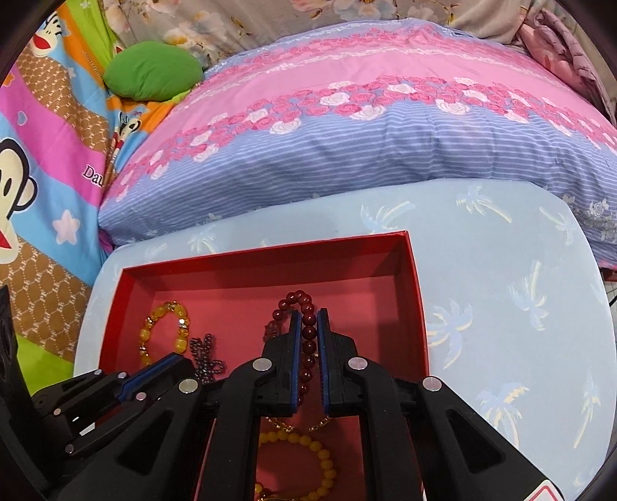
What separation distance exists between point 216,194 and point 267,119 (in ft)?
0.373

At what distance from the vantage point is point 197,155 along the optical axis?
0.263 meters

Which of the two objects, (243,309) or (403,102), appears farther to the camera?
(403,102)

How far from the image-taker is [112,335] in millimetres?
152

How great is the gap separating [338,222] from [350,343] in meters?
0.119

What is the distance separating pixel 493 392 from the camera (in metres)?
0.096

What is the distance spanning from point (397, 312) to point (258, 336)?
0.314 ft

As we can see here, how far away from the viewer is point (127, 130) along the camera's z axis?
1.315 ft

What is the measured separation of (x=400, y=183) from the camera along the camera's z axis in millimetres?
217

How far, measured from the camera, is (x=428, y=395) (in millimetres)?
59

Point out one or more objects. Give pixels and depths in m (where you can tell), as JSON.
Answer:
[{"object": "dark red bead bracelet", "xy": [307, 328]}, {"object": "gold chain", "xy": [285, 427]}, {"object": "yellow amber bracelet", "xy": [164, 330]}, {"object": "orange bead bracelet", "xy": [309, 470]}, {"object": "red tray", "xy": [417, 305], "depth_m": 0.100}]

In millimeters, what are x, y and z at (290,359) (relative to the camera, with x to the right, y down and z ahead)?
(-7, 36, 81)

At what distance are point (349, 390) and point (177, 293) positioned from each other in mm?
191

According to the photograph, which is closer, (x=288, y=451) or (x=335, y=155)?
(x=288, y=451)

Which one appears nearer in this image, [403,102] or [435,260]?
[435,260]

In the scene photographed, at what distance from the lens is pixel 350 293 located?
15.8cm

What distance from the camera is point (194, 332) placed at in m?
0.177

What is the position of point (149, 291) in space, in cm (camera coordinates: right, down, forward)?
(-16.4, 3.3, 20.4)
